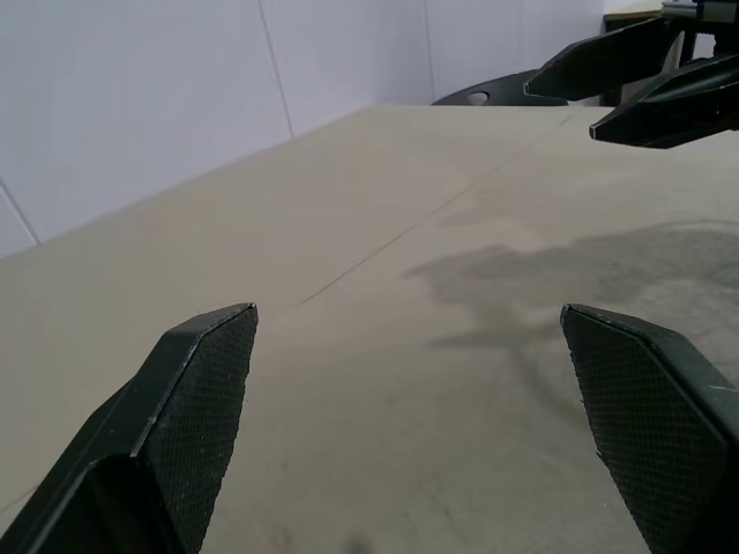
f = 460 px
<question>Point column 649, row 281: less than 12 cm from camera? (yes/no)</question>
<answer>no</answer>
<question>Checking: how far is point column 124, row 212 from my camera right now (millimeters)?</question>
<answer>around 571 mm</answer>
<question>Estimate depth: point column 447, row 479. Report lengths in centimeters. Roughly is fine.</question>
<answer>around 18 cm</answer>
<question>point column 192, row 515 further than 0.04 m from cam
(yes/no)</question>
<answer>yes</answer>
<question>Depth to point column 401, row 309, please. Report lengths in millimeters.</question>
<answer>around 284 mm</answer>
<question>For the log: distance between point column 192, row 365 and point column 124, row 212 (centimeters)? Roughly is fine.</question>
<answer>around 58 cm</answer>
